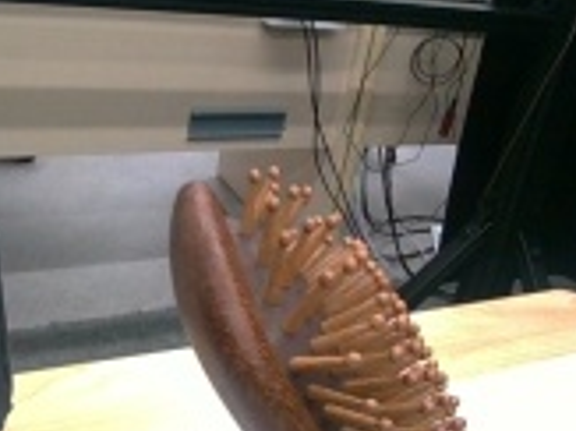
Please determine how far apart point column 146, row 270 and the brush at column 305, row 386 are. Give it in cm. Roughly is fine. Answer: ~162 centimetres
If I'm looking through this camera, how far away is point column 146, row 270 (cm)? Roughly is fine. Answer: ~173 centimetres
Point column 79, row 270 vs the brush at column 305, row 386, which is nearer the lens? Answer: The brush at column 305, row 386
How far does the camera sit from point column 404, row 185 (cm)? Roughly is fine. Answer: ~214 centimetres
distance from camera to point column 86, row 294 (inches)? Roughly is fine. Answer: ~63 inches
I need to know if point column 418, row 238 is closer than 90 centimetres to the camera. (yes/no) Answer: No
